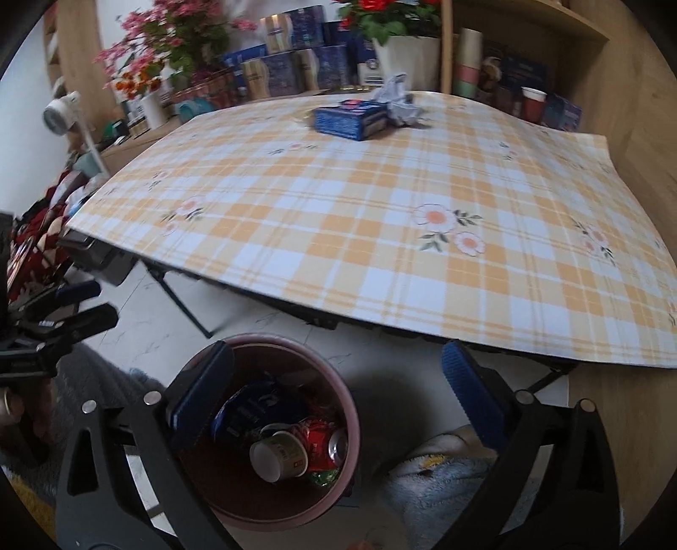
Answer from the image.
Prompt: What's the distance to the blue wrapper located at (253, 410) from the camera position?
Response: Estimated at 35.3 cm.

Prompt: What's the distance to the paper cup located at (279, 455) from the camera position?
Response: Estimated at 30.3 cm.

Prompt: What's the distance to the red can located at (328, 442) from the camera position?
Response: Estimated at 33.7 cm.

